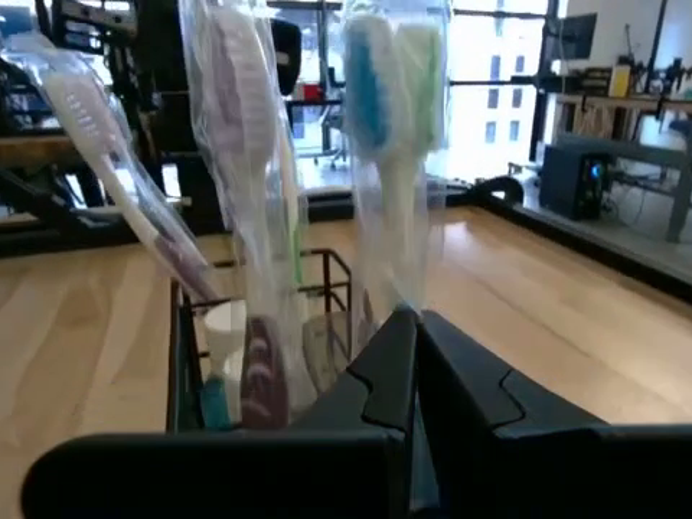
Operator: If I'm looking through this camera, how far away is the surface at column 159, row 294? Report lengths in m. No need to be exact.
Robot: About 0.42m
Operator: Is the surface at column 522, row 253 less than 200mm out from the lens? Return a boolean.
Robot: False
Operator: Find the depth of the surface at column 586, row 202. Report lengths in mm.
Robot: About 3065mm
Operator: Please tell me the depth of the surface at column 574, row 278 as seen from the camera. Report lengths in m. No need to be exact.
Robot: About 0.42m
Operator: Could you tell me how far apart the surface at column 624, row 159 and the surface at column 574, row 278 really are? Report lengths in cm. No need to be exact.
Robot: About 308cm
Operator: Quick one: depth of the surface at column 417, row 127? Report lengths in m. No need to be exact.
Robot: About 0.11m
